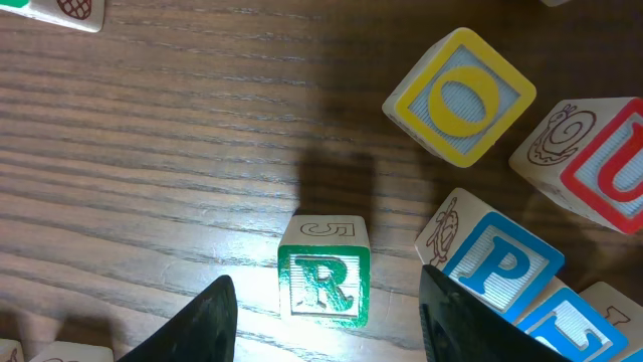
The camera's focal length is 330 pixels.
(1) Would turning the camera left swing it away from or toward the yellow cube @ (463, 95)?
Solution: away from
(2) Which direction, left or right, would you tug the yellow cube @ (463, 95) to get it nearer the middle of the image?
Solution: left
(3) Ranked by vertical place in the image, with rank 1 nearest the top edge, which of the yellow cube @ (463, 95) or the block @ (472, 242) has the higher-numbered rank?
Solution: the block
